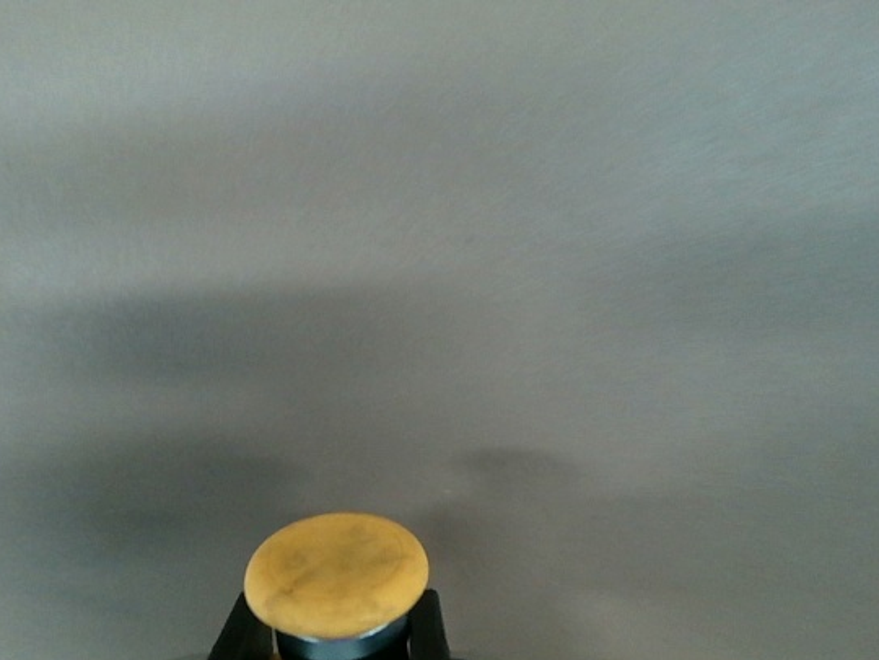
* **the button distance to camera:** 13.8 cm
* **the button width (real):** 4.1 cm
